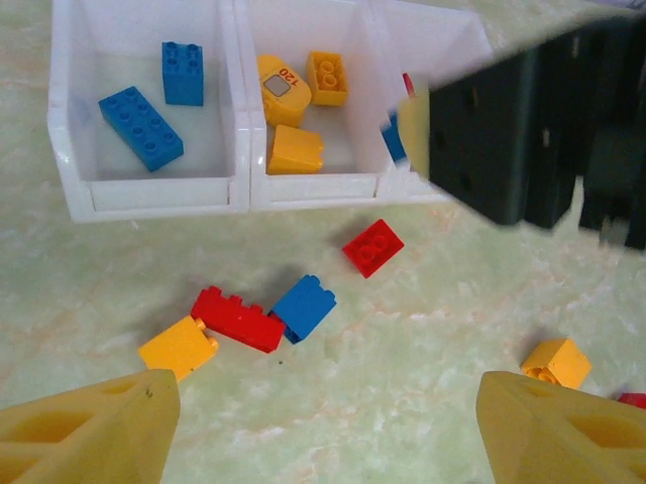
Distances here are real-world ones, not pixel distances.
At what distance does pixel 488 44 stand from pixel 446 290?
0.24 m

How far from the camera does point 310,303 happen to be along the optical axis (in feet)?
0.95

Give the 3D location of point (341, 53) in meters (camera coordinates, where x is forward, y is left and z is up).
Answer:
(0.389, -0.018, 0.185)

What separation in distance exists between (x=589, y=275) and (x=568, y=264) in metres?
0.03

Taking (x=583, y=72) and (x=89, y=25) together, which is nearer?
(x=583, y=72)

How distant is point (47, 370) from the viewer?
0.843ft

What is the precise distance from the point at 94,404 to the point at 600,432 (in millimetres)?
91

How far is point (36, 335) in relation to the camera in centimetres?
26.2

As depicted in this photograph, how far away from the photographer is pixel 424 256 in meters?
0.37

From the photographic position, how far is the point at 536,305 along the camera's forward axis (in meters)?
0.39

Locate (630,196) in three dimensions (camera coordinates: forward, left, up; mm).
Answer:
(107, -84, 12)

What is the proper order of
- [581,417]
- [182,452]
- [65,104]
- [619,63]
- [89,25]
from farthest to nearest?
[89,25], [182,452], [65,104], [619,63], [581,417]

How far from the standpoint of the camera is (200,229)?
1.044 feet

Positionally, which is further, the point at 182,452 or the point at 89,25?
the point at 89,25

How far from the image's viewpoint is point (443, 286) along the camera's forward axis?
364mm

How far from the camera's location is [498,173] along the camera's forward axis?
0.13 meters

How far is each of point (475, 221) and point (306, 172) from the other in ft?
0.61

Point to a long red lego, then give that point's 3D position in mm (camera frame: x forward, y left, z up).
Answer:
[239, 319], at (273, 57, -53)
